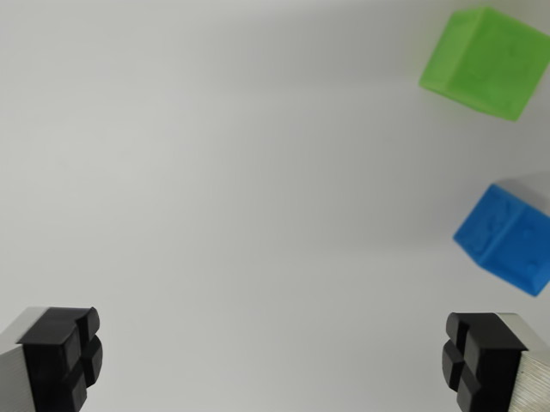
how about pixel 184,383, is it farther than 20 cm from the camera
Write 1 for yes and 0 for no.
1
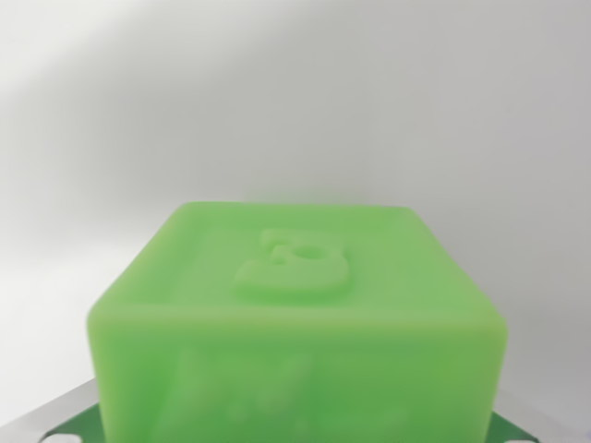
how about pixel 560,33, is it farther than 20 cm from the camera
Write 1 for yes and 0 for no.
0
